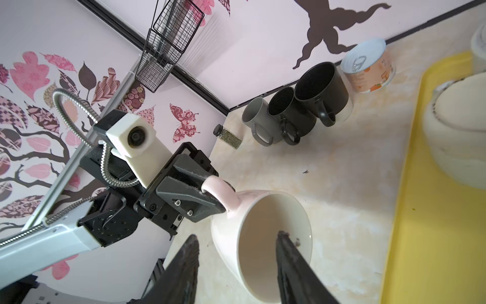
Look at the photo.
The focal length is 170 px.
What offset, measured in the gripper's frame, separates the fingertips from the yellow tray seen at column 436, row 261 (inches)? Round it. 9 inches right, 4 inches down and 2 inches forward
How far does the small can seen at column 367, row 67 sit to either side of the jaws (inches)? Round it. 10 inches right
I want to know the distance between the gripper fingertips and the black cup seen at column 294, row 116. [inches] Round it. 14 inches
How far is the mug seen at column 328, row 92 displaced sideways from the gripper fingers (inches)? Round it. 7 inches right
Would you say the end effector should go up or down, in its camera view, to point directly at the small can seen at column 367, row 67? up
